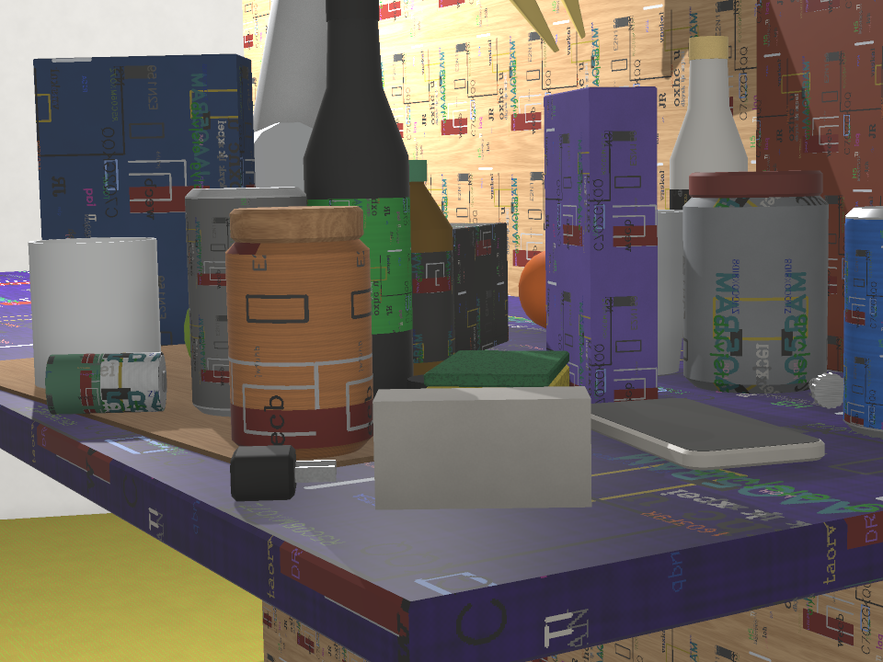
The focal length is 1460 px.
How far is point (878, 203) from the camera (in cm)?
89.0
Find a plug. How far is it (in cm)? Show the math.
Position in the image: (274, 473)
Opposite edges: (230, 474), (335, 470)
Apparent size = √((335 − 230)² + (474 − 470)²) = 105 px
Physical size ≈ 4.3 cm
Distance from the camera = focal length × physical size / apparent size = 1460 × 4.3 / 105 = 59.8 cm
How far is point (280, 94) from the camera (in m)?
1.351
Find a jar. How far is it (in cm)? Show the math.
Position in the image: (755, 280)
Opposite edges: (756, 171), (756, 393)
Apparent size = 393 − 171 = 222 px
Physical size ≈ 12.7 cm
Distance from the camera = focal length × physical size / apparent size = 1460 × 12.7 / 222 = 83.5 cm
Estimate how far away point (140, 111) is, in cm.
111.6
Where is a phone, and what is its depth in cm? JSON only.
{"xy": [701, 434], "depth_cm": 66.1}
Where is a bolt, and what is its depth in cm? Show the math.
Position in the image: (827, 390)
Opposite edges: (825, 373), (825, 407)
Apparent size = 407 − 373 = 34 px
Physical size ≈ 1.9 cm
Distance from the camera = focal length × physical size / apparent size = 1460 × 1.9 / 34 = 81.6 cm
